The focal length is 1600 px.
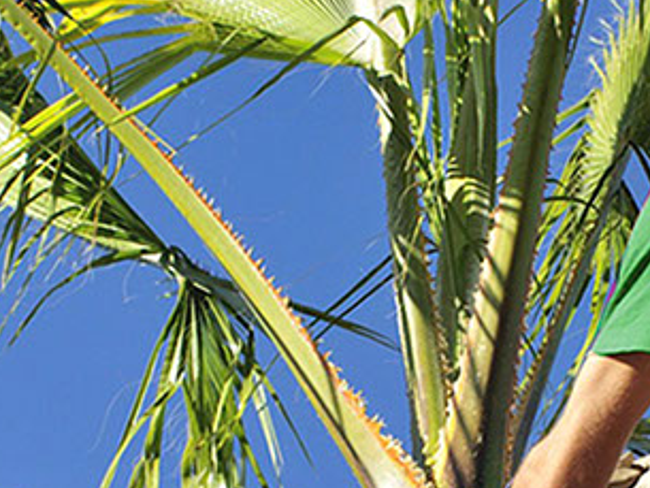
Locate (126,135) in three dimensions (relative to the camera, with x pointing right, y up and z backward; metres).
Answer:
(-0.57, 0.31, -4.62)

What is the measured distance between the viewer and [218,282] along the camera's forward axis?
5.11m

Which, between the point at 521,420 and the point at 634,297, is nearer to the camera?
the point at 634,297

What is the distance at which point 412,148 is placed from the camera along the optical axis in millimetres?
4728

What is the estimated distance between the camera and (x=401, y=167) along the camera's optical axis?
189 inches

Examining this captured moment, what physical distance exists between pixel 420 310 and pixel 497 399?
424 mm

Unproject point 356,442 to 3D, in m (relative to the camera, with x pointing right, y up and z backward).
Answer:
(0.08, -0.52, -4.15)

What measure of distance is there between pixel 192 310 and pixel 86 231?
1.86ft

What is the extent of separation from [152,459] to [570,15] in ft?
5.81

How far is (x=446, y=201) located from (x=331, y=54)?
2.00 ft

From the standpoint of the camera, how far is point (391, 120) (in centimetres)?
476

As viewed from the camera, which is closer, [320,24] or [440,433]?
[440,433]

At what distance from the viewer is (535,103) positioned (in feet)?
14.9

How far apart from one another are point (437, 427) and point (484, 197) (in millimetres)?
763

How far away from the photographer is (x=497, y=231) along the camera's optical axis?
14.2 ft

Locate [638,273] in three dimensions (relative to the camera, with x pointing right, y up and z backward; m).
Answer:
(0.37, -0.04, -1.89)

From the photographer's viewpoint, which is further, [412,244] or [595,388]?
[412,244]

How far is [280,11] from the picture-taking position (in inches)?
198

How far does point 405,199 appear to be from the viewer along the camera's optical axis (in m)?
4.71

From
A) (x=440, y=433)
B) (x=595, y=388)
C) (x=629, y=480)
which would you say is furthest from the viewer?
(x=440, y=433)

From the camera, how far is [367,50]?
16.1 feet

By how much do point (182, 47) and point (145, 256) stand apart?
0.91 metres

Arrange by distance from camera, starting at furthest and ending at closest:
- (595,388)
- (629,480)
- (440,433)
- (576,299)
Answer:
1. (576,299)
2. (440,433)
3. (629,480)
4. (595,388)
